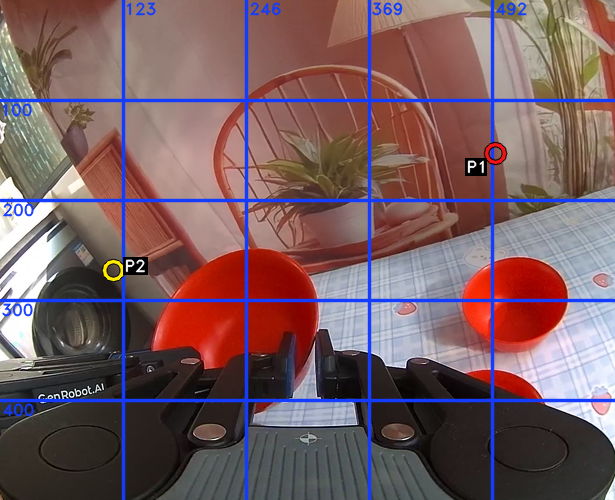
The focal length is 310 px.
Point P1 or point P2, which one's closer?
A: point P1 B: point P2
A
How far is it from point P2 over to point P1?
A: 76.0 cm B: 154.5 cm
B
